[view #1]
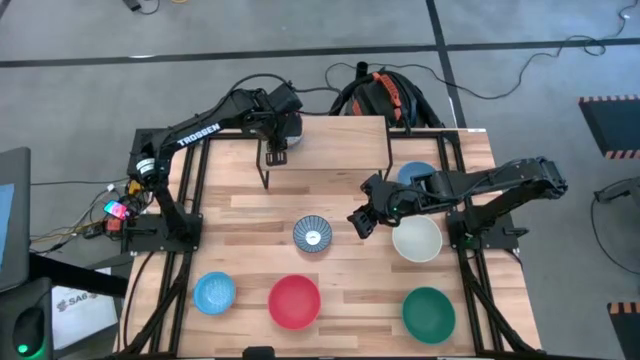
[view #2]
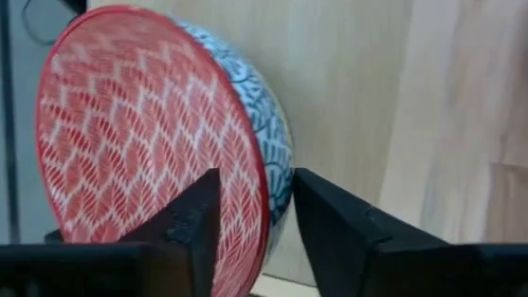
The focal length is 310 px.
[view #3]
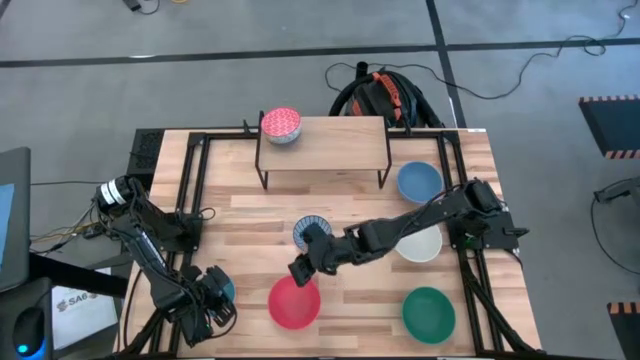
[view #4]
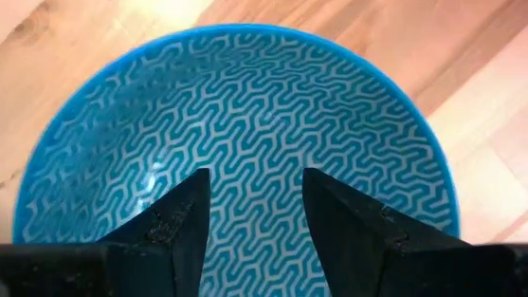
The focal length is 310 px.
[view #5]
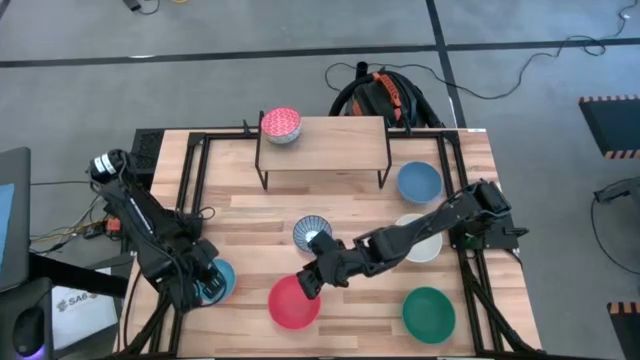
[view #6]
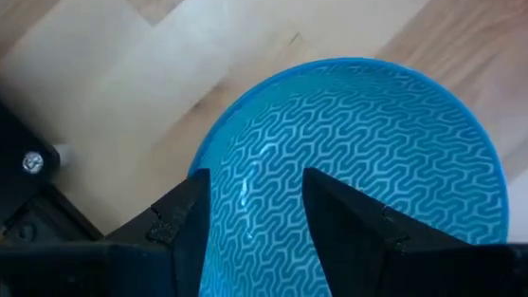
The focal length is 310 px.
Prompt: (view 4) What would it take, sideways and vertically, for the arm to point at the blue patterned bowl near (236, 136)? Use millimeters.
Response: To aim the arm at the blue patterned bowl near (236, 136), jog it 7 mm left and 4 mm up.

